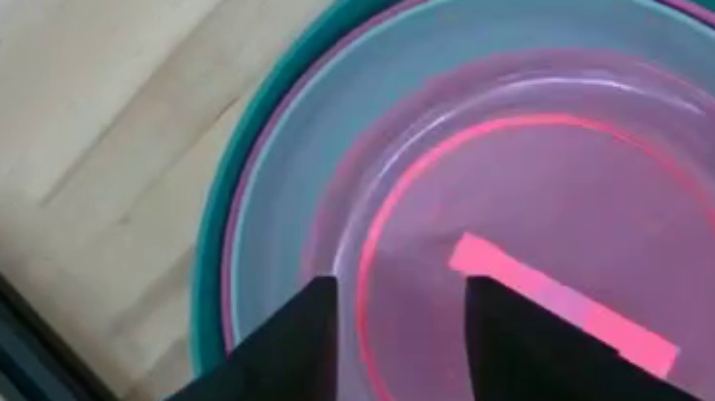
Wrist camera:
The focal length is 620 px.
Tell me the distance from the camera to the spot at pixel 6,127. (Unit: centimetres) Digits only.
24.8
How far is the spot at pixel 412,98 away from the small translucent pink plate @ 548,263 in centimetres? Digits only. If something is missing from the image, reply "absent".
7.0
Which one is closer up, the spot at pixel 12,235 or the spot at pixel 712,22?
spot at pixel 712,22
